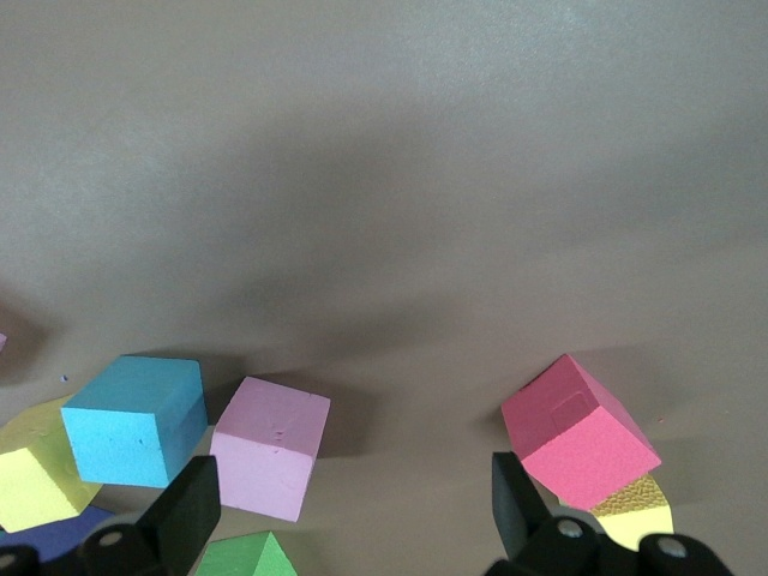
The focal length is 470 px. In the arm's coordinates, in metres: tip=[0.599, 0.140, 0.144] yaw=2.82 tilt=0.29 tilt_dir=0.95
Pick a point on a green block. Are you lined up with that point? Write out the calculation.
Green block: pixel (252, 555)
Where the gripper would land: (386, 295)
Offset right in the image ~ -0.111 m
Offset up in the image ~ -0.223 m
Image right, in the arm's axes = (cos(yaw), sin(yaw)) = (cos(2.82), sin(2.82)) = (-0.949, 0.316)
Image up, in the arm's axes = (-sin(yaw), cos(yaw)) = (-0.316, -0.949)
Move = offset right * image right + offset up * image up = -0.111 * (-0.949, 0.316) + (-0.223) * (-0.316, -0.949) = (0.176, 0.177) m
New position = tip + move = (0.599, 0.140) + (0.176, 0.177) = (0.775, 0.317) m
Distance to move = sqrt(0.176**2 + 0.177**2) = 0.250 m
Lined up (within 0.02 m)? 0.250 >= 0.02, so no
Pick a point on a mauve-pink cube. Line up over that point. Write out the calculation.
Mauve-pink cube: pixel (268, 432)
Where the gripper would land: (386, 295)
Offset right in the image ~ -0.072 m
Offset up in the image ~ -0.072 m
Image right, in the arm's axes = (cos(yaw), sin(yaw)) = (cos(2.82), sin(2.82)) = (-0.949, 0.316)
Image up, in the arm's axes = (-sin(yaw), cos(yaw)) = (-0.316, -0.949)
Move = offset right * image right + offset up * image up = -0.072 * (-0.949, 0.316) + (-0.072) * (-0.316, -0.949) = (0.091, 0.046) m
New position = tip + move = (0.599, 0.140) + (0.091, 0.046) = (0.690, 0.186) m
Distance to move = sqrt(0.091**2 + 0.046**2) = 0.102 m
Lined up already (within 0.02 m)? 0.102 >= 0.02, so no
